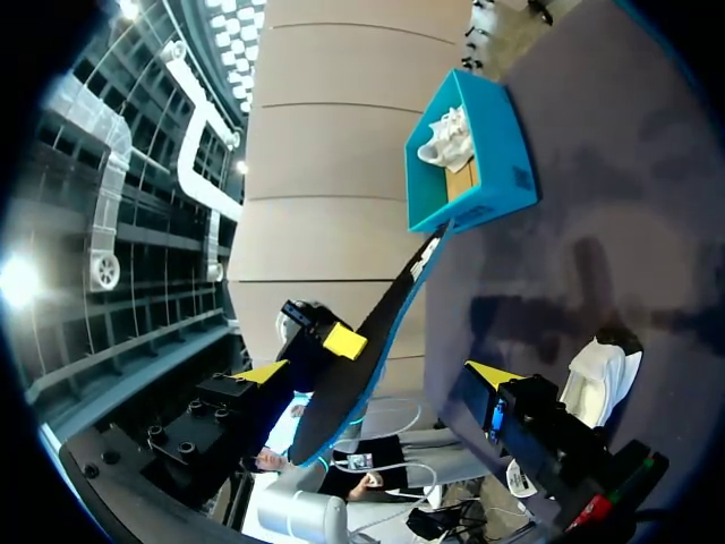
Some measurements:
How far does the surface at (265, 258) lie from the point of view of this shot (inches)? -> 60.6
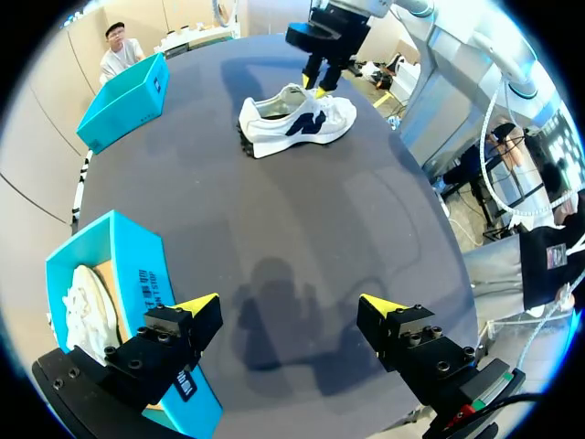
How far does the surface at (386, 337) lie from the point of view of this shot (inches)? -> 2.8
